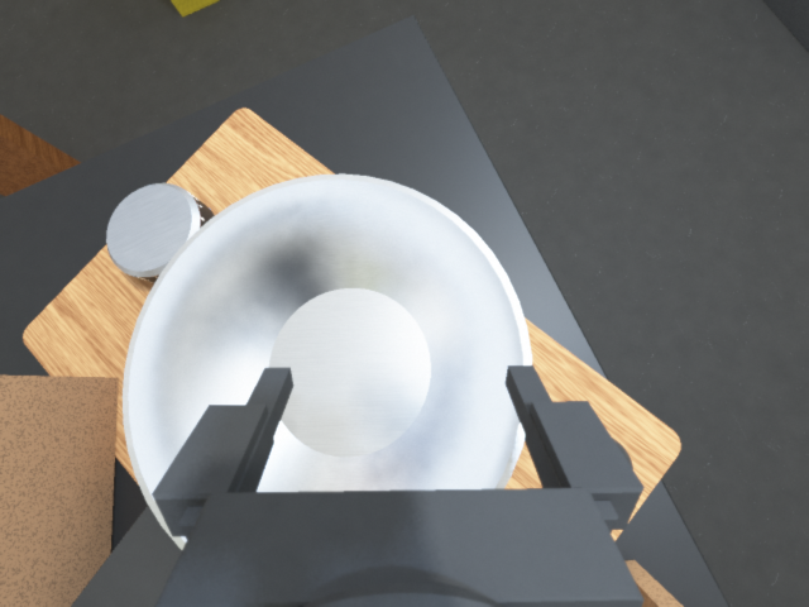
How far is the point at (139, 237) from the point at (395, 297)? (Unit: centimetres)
21.8
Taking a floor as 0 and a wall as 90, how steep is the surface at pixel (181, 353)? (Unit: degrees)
57
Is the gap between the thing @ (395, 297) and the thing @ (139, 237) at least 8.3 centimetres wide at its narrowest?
No.
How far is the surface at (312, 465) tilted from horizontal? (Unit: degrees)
36
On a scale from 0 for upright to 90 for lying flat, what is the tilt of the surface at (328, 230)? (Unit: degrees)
40
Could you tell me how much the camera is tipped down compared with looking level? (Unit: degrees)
76
